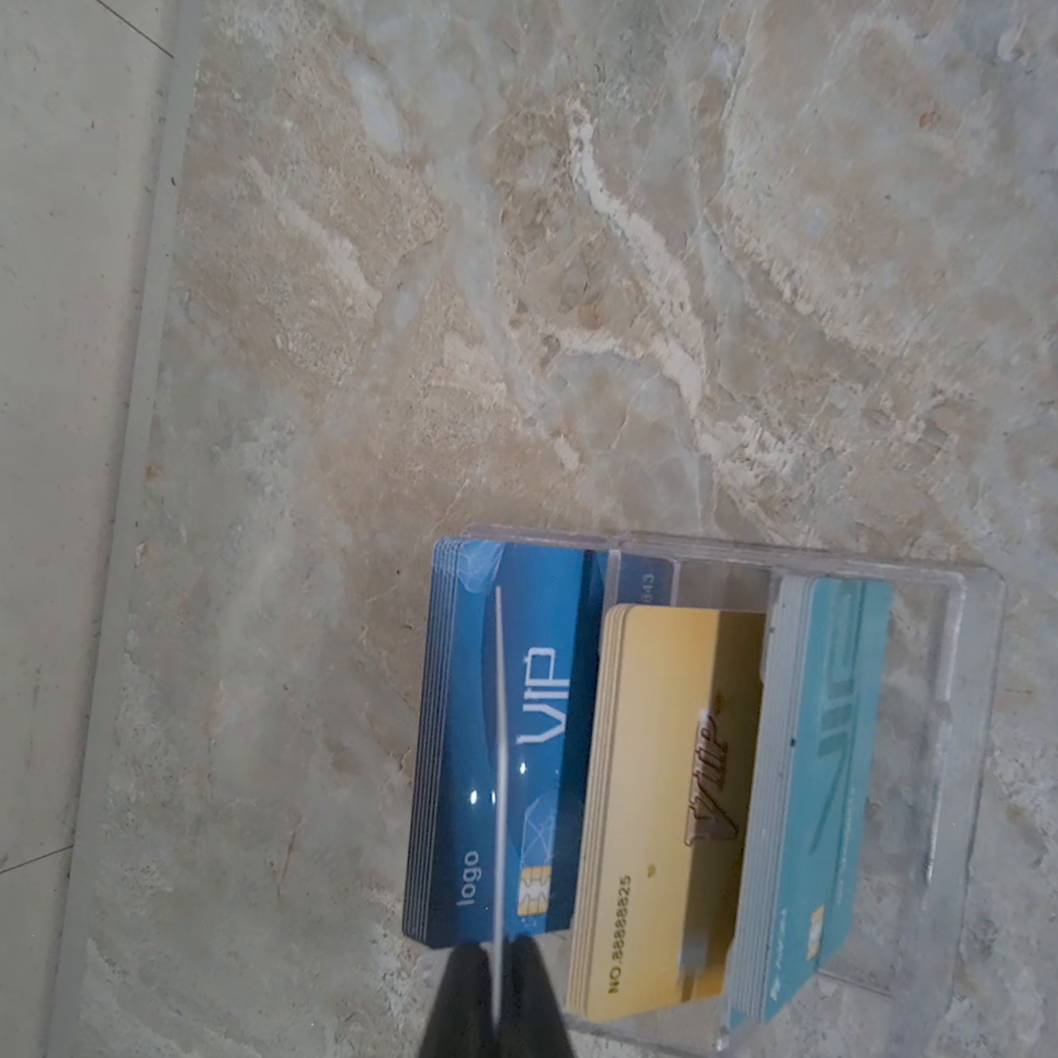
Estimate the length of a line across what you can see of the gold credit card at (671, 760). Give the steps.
Actual size ~ 8.4 cm
Edge pixels: (645, 1011), (688, 608)
Size in the image = sqrt((688 - 645)**2 + (1011 - 608)**2) = 405 px
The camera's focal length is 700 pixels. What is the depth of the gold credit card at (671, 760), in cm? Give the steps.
Distance = focal length * actual size / size in the image = 700 * 8.4 / 405 = 14.5 cm
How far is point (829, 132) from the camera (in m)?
0.186
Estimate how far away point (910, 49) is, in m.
0.178
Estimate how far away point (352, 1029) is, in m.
0.251
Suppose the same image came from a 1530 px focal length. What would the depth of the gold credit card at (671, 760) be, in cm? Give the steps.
Distance = focal length * actual size / size in the image = 1530 * 8.4 / 405 = 31.7 cm
